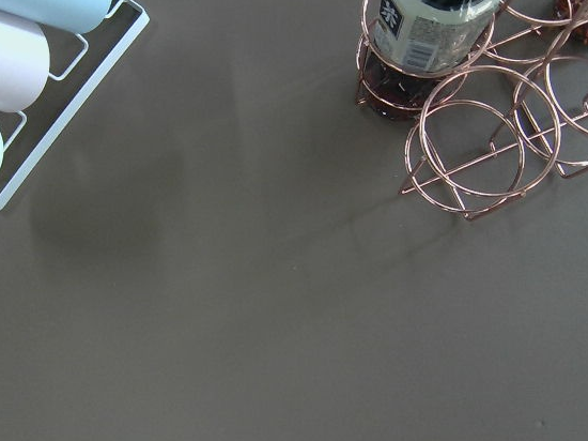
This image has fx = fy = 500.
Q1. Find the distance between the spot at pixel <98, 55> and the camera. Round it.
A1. Approximately 47 centimetres.

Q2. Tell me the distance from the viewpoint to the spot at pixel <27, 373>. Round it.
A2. Approximately 43 centimetres.

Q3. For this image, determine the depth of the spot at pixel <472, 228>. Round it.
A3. Approximately 43 centimetres.

